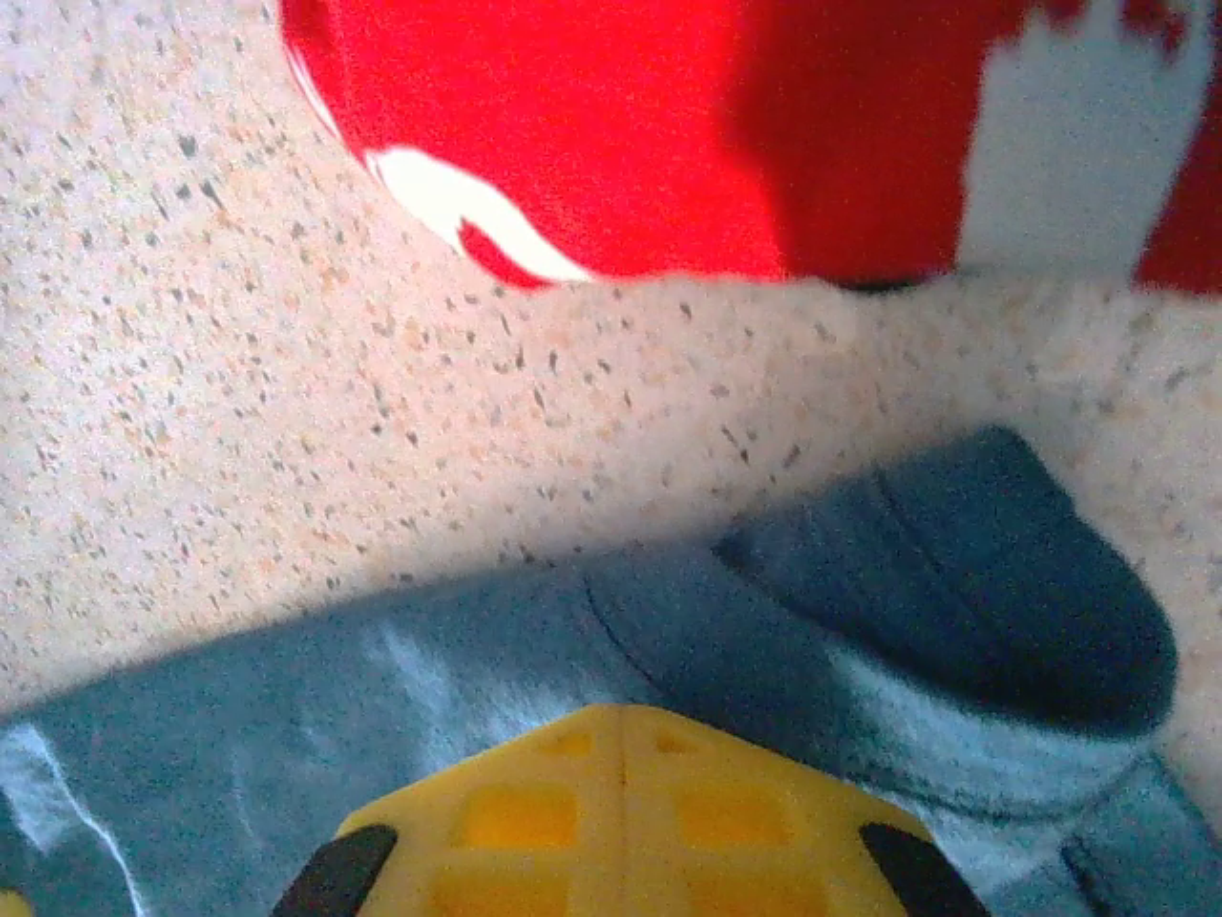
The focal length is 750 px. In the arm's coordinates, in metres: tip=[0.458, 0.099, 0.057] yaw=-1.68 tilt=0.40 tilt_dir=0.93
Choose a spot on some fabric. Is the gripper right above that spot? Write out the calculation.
Fabric: pixel (927, 635)
Spot straight below the gripper: (677, 653)
Gap right in the image ≈ 0.035 m
Gap up in the image ≈ 0.007 m
Image right, in the arm's axes = (cos(yaw), sin(yaw)) = (cos(-1.68), sin(-1.68)) = (-0.109, -0.994)
Image up, in the arm's axes = (-sin(yaw), cos(yaw)) = (0.994, -0.109)
Move = gap right × image right + gap up × image up = 0.035 × (-0.109, -0.994) + 0.007 × (0.994, -0.109) = (0.003, -0.036) m
New position = tip + move = (0.458, 0.099) + (0.003, -0.036) = (0.461, 0.063) m
Length of the move = √(0.003² + (-0.036)²) = 0.036 m
Lined up (within 0.02 m)? 0.036 ≥ 0.02, so no
